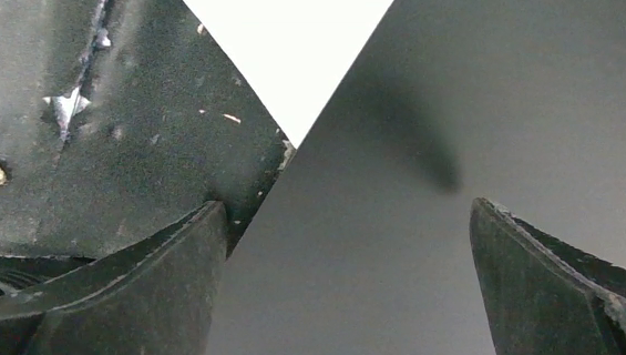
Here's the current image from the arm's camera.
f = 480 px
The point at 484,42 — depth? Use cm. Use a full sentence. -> The point at 484,42 is at a depth of 12.2 cm.
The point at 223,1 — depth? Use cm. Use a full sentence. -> The point at 223,1 is at a depth of 10.9 cm.
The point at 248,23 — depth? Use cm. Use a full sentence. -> The point at 248,23 is at a depth of 11.3 cm.
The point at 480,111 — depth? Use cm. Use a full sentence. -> The point at 480,111 is at a depth of 13.5 cm.
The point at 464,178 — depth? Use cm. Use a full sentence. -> The point at 464,178 is at a depth of 14.9 cm.
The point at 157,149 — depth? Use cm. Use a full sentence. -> The point at 157,149 is at a depth of 13.3 cm.
